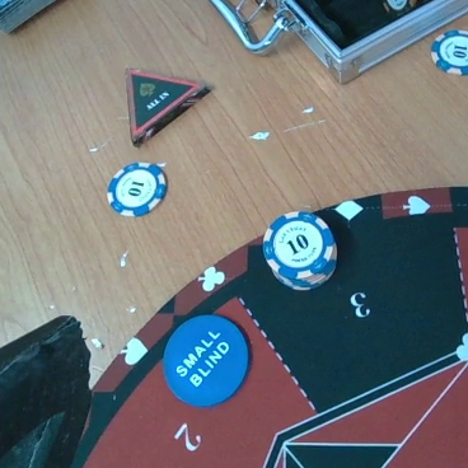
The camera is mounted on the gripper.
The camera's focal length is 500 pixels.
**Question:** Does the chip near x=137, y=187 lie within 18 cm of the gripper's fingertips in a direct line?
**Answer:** No

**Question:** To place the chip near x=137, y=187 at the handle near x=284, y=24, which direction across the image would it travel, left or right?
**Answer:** Right

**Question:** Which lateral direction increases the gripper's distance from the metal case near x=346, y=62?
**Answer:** Left

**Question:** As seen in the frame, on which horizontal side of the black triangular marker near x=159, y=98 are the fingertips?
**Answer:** Right

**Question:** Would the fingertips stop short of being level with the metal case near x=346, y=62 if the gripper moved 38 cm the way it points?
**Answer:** No

